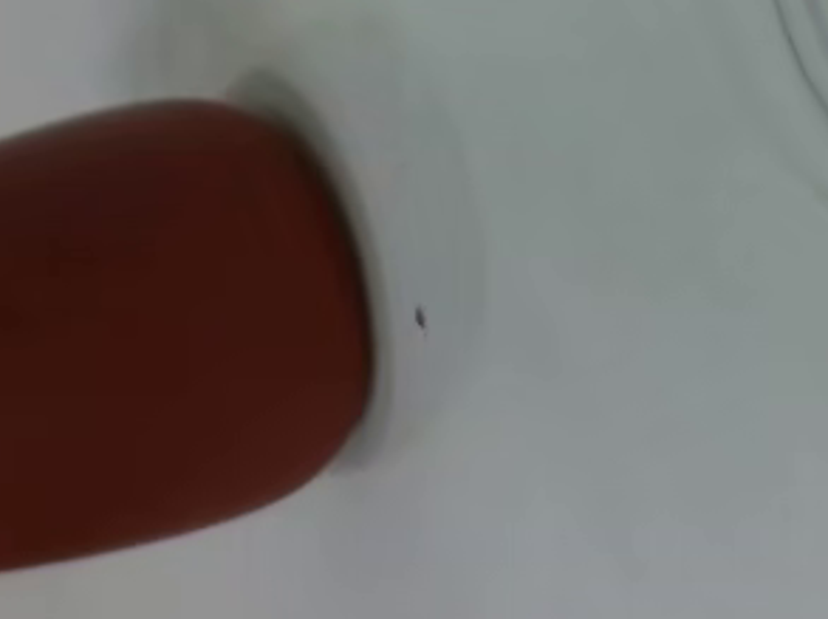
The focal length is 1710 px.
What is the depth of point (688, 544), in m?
0.285
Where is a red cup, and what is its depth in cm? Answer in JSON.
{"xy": [114, 303], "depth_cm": 33.2}
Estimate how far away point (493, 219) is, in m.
0.316
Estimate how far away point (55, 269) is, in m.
0.330
